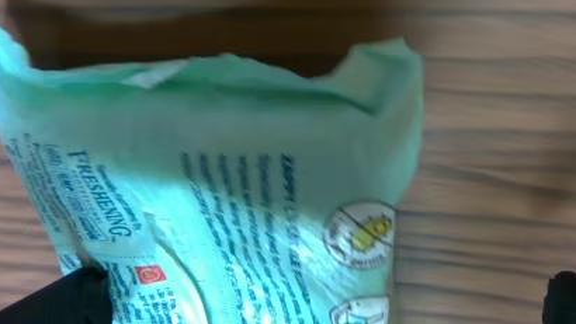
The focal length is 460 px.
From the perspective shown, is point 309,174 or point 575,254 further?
point 575,254

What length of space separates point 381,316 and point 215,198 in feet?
0.13

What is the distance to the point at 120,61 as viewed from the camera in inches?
3.56

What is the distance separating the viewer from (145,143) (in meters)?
0.08

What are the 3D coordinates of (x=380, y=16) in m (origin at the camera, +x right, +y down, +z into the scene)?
(0.017, -0.027, 0.082)

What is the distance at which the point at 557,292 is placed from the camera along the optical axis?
0.09 metres

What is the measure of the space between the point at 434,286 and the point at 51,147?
0.09 meters

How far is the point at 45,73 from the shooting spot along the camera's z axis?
0.261 ft

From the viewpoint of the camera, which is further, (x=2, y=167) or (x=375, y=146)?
(x=2, y=167)

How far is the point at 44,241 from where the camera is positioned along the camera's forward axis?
11.5 centimetres

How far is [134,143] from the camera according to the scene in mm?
78

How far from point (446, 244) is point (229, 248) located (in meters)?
0.05

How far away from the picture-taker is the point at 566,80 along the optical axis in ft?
0.28

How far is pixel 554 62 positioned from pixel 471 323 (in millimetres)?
74

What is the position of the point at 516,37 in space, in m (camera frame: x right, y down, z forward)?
(0.044, -0.024, 0.082)

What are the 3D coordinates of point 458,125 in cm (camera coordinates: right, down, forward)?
(3.6, -0.8, 9.3)

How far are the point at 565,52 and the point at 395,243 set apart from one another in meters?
0.06

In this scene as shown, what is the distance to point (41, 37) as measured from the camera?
8.9 cm

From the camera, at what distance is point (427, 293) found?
0.386ft

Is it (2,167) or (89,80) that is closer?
(89,80)
